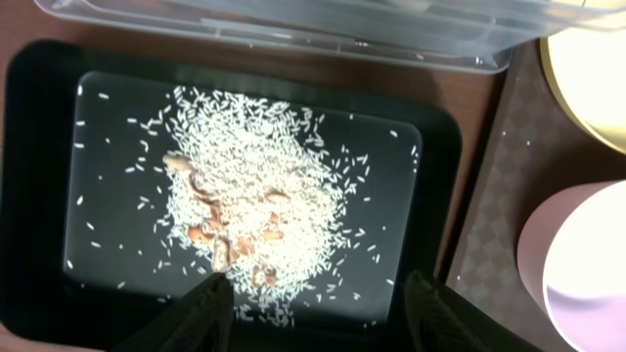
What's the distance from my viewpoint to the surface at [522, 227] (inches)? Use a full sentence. The z-distance from the camera to the surface at [522, 227] is 9.2 inches.
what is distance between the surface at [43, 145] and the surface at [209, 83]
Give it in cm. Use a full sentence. The straight-line distance between the surface at [43, 145] and the surface at [209, 83] is 11.7 centimetres.
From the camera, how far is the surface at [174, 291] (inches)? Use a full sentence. Relative to the camera, the surface at [174, 291] sits at a depth of 9.3 inches.
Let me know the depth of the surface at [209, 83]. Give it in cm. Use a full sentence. The distance between the lens and the surface at [209, 83] is 20.6 centimetres.
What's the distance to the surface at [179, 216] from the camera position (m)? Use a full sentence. In camera coordinates, the surface at [179, 216] has a depth of 0.229 metres.
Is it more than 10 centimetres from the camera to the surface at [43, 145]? yes
